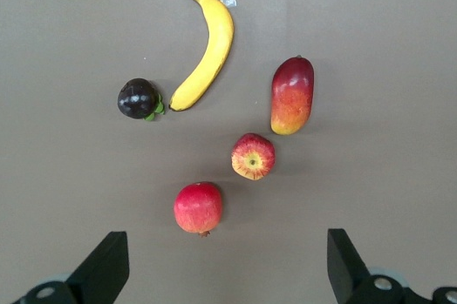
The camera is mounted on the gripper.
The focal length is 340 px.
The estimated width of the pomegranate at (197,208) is 7.5 cm.
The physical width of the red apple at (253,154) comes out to 6.5 cm.
